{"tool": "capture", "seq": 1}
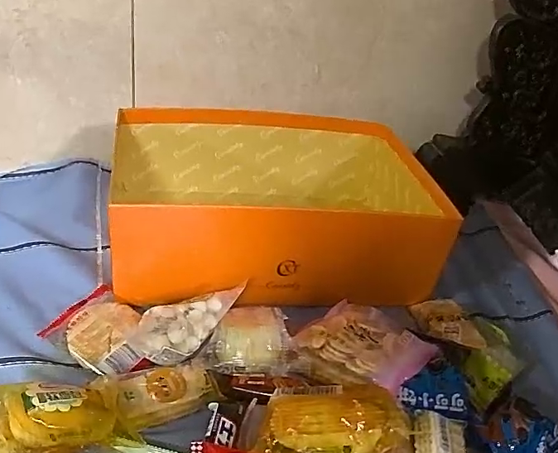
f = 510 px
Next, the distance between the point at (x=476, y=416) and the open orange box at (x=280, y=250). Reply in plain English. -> Estimated: 0.225 m.
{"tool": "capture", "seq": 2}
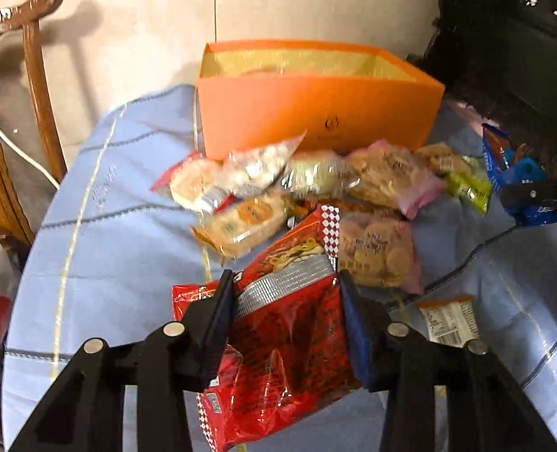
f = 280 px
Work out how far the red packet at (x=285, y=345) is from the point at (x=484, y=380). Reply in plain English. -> About 0.075 m.
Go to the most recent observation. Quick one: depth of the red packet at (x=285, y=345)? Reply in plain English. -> Approximately 0.104 m.
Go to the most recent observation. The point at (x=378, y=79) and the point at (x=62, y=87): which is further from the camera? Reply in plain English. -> The point at (x=62, y=87) sits farther back.
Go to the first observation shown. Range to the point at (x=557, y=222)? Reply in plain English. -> 0.620 m from the camera.
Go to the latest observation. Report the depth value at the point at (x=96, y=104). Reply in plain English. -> Estimated at 0.468 m.
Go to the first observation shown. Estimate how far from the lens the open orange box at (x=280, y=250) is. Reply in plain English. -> I'd estimate 0.454 m.
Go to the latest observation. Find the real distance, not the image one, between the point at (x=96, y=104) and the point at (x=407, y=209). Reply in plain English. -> Roughly 0.622 m.
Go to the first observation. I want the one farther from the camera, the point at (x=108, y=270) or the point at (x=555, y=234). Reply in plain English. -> The point at (x=555, y=234) is further away.
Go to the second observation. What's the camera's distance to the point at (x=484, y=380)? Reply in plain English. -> 0.049 m from the camera.
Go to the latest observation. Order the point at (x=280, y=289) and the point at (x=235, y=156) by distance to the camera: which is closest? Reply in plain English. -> It looks like the point at (x=280, y=289) is nearer.
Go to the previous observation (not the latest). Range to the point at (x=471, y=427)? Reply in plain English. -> That's 0.394 m.
